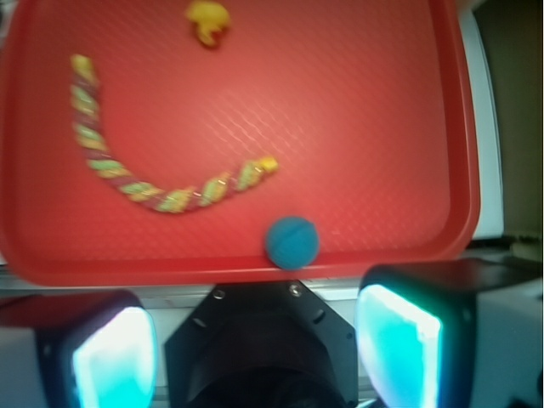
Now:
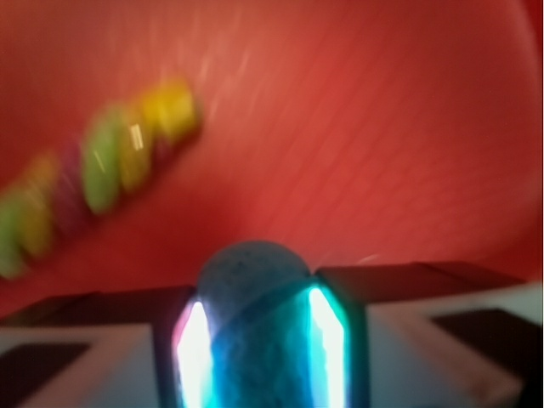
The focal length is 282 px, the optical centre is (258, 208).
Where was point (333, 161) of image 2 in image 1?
[328, 194]
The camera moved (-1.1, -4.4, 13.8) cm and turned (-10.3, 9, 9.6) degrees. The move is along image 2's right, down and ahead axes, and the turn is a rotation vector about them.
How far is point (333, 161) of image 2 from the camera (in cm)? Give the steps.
Same point in image 1: (328, 194)
Lens distortion: small
With the camera's turn undone = (328, 194) rotated by (10.3, -9, -9.6) degrees = (276, 135)
Disparity in x = 276 - 333 = -57 px
Pixels from centre = 276 - 258 = 18 px
Depth = (focal length * move right - pixels from centre * move ahead) / disparity = (282 * (-1.1) - 18 * 13.8) / (-57) = (-310.2 - 248.4) / (-57) = -558.6 / (-57) = 9.8 cm
